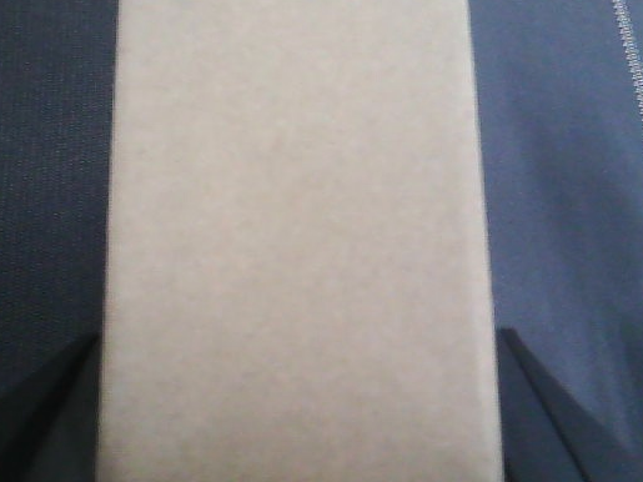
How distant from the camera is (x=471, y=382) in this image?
0.072 metres

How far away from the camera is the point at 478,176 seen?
7.5 cm

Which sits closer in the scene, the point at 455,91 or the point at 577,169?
the point at 455,91

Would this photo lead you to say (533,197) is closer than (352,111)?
No

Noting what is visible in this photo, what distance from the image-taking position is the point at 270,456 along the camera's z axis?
7.0 centimetres

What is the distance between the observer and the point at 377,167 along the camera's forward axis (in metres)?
0.074

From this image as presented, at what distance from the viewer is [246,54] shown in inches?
3.04

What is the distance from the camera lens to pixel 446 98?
7.7 cm

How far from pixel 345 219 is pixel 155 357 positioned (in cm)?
2.7

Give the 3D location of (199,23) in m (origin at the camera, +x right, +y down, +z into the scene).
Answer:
(-0.016, -0.028, 0.078)

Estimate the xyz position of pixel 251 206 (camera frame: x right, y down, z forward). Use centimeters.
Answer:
(-0.8, -0.4, 7.4)

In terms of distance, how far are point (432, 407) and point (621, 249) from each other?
16.10 inches

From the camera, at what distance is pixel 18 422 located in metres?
0.071

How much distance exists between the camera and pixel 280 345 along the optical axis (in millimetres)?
72

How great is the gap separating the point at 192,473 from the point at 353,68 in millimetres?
51

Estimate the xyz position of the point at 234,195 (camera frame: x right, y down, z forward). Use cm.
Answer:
(-1.1, -0.5, 7.4)

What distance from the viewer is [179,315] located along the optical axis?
72mm

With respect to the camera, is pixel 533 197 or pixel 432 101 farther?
pixel 533 197
